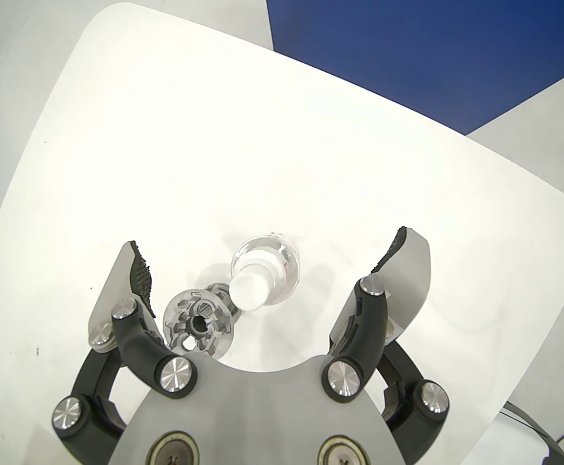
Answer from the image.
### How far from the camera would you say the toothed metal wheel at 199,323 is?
0.175 meters

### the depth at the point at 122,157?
0.235 meters

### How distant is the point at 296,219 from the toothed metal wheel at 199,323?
0.119 meters

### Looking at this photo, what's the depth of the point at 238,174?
0.224 meters

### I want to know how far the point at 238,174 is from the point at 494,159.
0.238 meters

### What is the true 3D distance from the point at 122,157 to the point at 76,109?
0.092 meters

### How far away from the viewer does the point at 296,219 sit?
0.219 meters

